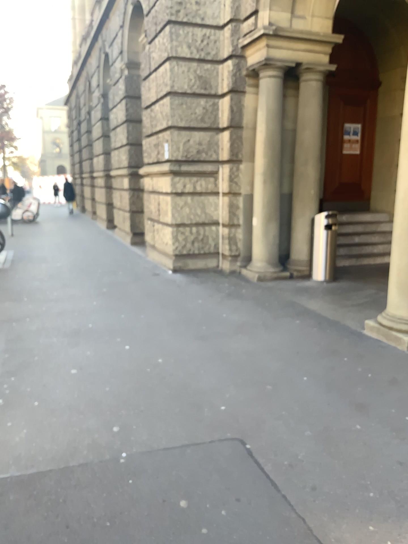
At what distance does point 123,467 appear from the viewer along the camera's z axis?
8.03ft

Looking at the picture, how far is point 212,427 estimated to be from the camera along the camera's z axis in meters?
2.87

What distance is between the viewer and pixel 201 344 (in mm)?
4254

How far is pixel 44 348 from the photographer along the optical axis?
4.08m

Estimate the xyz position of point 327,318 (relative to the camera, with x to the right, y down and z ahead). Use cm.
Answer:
(133, 57, 491)

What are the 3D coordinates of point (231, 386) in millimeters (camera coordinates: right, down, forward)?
(213, 901, 3412)

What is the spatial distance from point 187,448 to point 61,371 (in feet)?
4.68

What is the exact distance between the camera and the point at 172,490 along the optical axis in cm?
227

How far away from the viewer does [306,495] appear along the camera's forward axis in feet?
7.46

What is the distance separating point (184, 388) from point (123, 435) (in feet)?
2.35

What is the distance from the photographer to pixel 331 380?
138 inches

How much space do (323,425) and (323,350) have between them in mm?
1250

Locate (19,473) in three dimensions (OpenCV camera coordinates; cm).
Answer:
(-96, 108, 238)

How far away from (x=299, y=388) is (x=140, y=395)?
1.17 m

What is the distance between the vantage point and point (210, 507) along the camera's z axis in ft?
7.11

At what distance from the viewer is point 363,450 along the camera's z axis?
2637mm

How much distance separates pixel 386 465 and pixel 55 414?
6.65 feet
